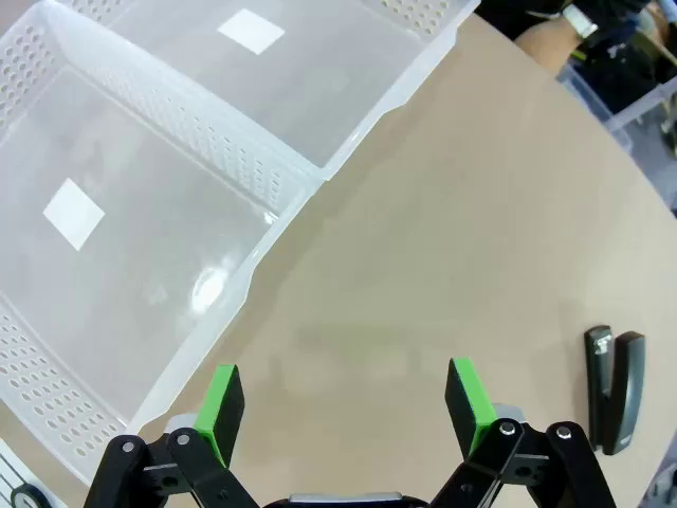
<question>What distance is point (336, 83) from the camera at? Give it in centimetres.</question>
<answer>~28.5 centimetres</answer>
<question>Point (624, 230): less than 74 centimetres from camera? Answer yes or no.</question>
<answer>yes</answer>
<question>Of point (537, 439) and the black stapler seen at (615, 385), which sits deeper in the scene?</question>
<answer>the black stapler seen at (615, 385)</answer>
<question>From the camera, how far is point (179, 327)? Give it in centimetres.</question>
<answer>~24.2 centimetres</answer>
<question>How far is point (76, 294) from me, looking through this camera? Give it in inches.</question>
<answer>~9.2 inches</answer>
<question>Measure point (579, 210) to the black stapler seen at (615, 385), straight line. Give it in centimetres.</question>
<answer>~16.3 centimetres</answer>
